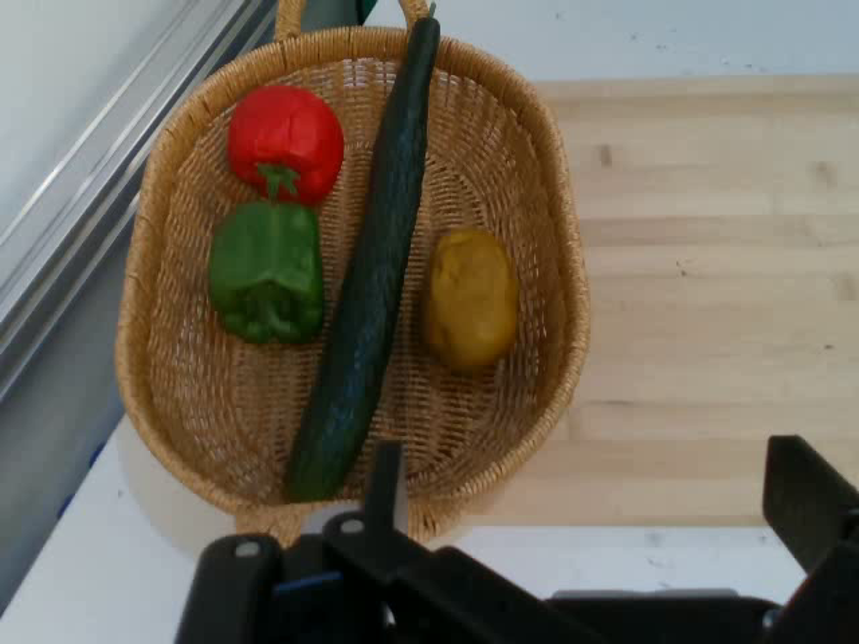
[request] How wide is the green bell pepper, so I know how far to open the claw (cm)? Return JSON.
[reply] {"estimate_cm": 6.4}
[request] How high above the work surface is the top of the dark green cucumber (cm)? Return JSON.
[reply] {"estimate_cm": 9.1}
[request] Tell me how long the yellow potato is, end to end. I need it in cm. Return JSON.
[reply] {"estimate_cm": 8.7}
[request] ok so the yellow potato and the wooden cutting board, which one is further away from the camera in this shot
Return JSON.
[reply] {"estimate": "wooden cutting board"}
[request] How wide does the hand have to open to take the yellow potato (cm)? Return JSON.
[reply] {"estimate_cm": 5.6}
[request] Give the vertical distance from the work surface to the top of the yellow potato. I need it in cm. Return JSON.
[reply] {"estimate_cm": 6.9}
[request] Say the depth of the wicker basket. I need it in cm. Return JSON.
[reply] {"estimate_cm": 49.5}
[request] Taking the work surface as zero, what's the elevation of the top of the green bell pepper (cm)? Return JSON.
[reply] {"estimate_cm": 7.5}
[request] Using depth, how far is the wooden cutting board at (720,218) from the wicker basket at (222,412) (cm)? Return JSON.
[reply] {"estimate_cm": 36.0}
